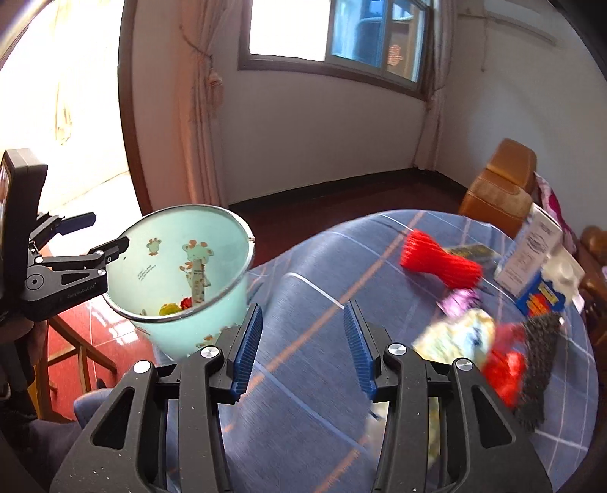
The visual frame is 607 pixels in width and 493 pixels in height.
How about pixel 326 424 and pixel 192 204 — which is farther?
pixel 192 204

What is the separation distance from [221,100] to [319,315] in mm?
941

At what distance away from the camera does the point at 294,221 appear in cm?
139.4

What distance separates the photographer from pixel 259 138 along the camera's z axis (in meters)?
1.126

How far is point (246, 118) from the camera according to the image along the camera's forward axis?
1013 mm

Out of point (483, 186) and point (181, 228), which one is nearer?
point (181, 228)

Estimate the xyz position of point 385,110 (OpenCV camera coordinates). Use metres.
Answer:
(0.657, -1.059, 1.489)

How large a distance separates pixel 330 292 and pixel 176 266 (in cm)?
30.5

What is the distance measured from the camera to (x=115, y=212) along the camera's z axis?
4.504ft

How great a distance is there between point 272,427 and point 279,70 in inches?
51.06

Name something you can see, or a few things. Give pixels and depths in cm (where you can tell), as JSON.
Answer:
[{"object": "table", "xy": [304, 379], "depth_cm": 15.1}, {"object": "red wrapper", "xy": [505, 368]}, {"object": "blue-and-white carton", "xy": [539, 262]}, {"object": "pale crumpled wrapper", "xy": [459, 338]}, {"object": "purple foil wrapper", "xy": [459, 302], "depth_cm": 19.3}]

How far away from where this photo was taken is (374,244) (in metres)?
0.280

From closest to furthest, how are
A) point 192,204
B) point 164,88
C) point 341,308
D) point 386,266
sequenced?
point 341,308
point 386,266
point 192,204
point 164,88

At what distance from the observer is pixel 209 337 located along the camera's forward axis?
0.254m

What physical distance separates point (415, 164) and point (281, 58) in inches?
70.34

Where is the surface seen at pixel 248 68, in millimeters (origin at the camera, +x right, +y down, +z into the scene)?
(-242, -844, 838)

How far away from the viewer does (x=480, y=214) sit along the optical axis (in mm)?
806

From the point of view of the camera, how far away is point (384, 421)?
13.0 centimetres
